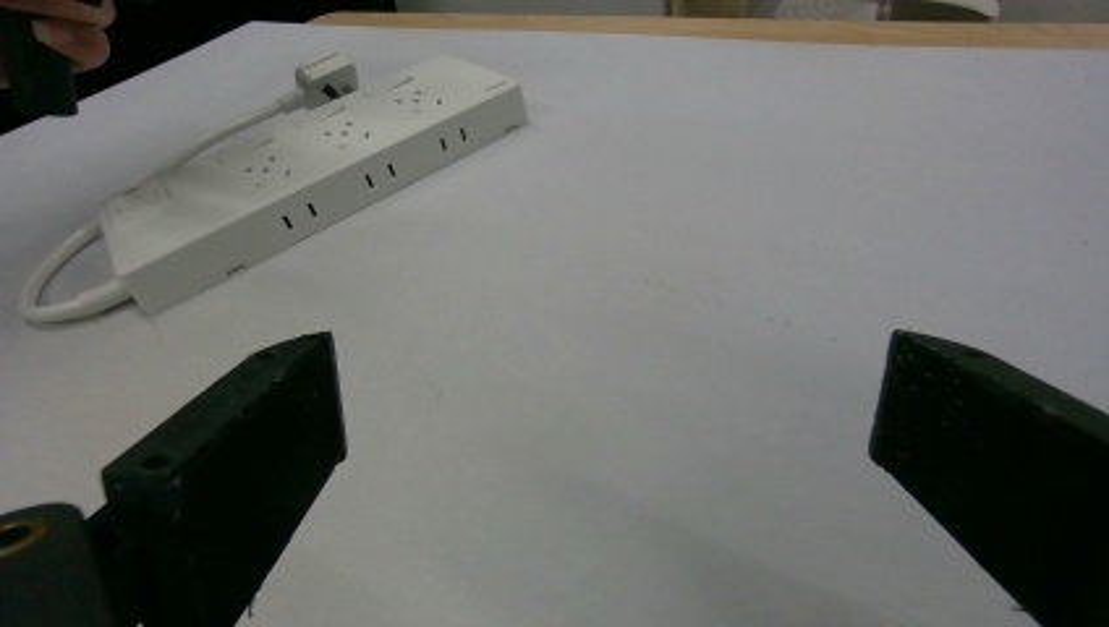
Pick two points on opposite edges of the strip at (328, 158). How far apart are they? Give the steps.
Real size ≈ 20.9 cm
Opposite edges: (113, 266), (499, 73)
Apparent size = √((499 - 113)² + (266 - 73)²) = 432 px
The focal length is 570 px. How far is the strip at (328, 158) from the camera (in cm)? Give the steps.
Depth = focal length × real size / apparent size = 570 × 20.9 / 432 = 27.6 cm
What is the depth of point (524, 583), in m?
0.14
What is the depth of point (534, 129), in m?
0.32
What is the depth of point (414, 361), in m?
0.20
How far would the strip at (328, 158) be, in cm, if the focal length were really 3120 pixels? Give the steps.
Depth = focal length × real size / apparent size = 3120 × 20.9 / 432 = 150.9 cm
